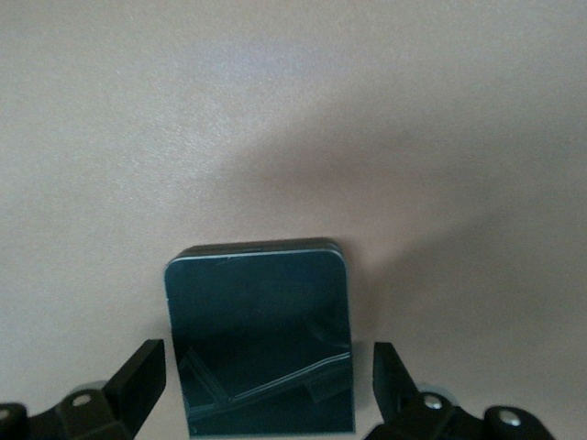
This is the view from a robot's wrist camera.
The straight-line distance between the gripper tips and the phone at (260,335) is 3 cm.
